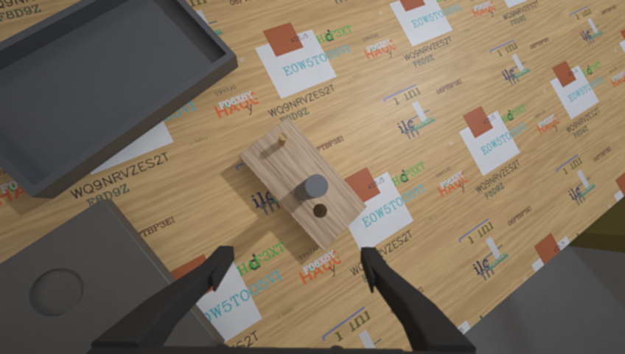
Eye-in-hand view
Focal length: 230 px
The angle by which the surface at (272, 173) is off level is 0°.
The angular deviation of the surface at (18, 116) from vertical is 90°.
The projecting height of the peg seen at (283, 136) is 0.021 metres.
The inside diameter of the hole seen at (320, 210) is 0.015 metres.
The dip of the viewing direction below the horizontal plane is 76°.
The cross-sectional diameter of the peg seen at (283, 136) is 0.008 metres.
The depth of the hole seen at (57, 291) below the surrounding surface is 0.004 metres.
